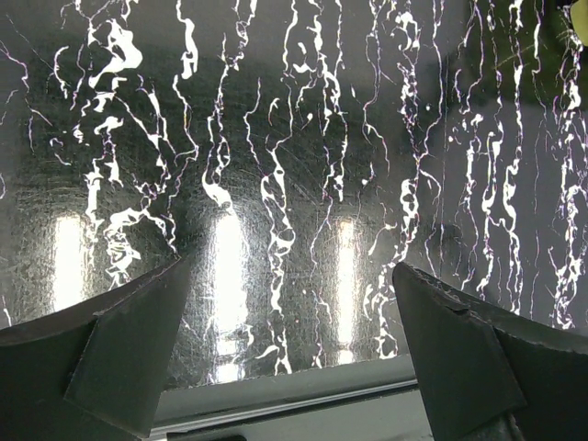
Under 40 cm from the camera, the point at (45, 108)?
yes

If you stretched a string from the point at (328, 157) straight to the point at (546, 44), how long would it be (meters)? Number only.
0.391

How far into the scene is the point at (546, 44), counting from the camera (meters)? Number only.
0.498

